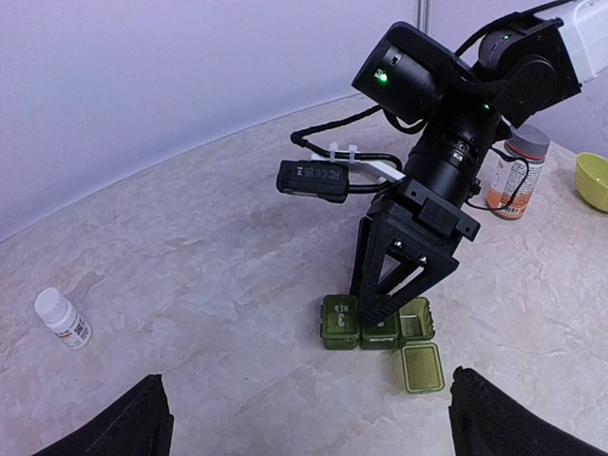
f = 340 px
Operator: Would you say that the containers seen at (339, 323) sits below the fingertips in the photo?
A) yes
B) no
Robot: B)
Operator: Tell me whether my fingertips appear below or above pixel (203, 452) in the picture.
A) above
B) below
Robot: A)
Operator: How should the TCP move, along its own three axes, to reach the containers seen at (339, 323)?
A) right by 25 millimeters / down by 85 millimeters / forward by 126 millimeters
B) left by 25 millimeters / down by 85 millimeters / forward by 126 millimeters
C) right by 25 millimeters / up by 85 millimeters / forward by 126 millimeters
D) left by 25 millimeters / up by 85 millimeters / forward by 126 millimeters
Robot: A)
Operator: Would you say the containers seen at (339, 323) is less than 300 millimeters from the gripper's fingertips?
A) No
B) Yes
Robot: B)
